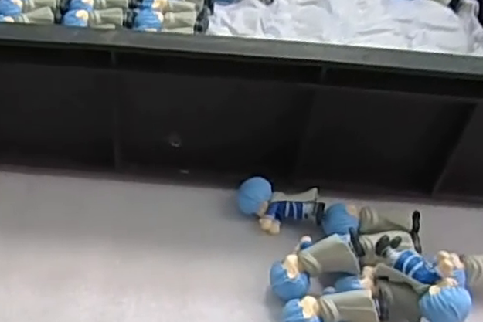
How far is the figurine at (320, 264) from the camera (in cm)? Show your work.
Endpoints: (269, 281), (354, 247)
True size ≈ 5.9 cm
Apparent size = √((354 - 269)² + (281 - 247)²) = 92 px
Focal length ≈ 590 px
Distance from the camera = focal length × true size / apparent size = 590 × 5.9 / 92 = 37.8 cm
